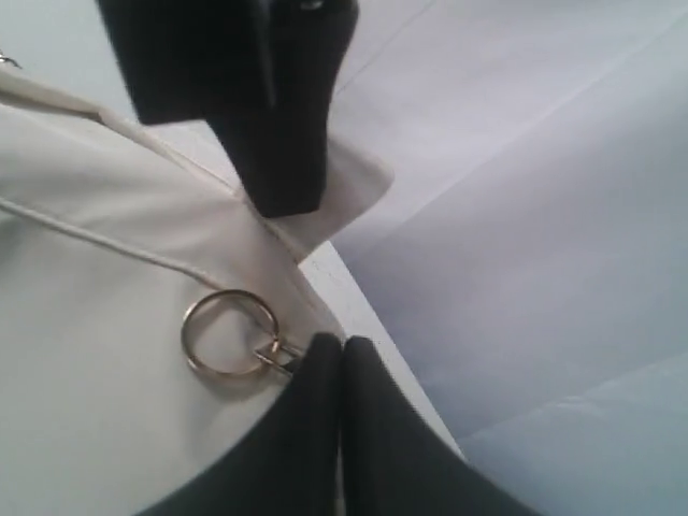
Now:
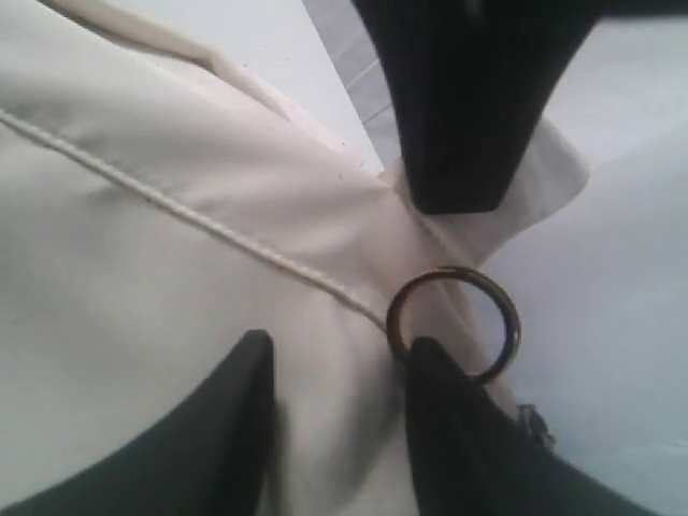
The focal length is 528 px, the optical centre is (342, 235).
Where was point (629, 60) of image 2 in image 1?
[489, 79]
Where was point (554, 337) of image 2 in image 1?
[461, 323]
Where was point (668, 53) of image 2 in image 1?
[518, 70]
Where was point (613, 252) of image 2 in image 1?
[498, 242]
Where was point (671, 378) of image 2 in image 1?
[559, 346]
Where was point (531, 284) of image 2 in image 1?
[437, 279]
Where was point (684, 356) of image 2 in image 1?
[566, 325]
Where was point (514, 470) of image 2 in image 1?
on the gripper
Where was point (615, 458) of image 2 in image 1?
[525, 424]
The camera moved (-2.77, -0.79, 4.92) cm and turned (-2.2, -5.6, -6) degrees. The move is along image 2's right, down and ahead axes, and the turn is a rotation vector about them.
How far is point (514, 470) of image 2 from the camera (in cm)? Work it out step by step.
In image 1: it moves with the camera, so can't triangulate
Depth ≈ 7.0 cm
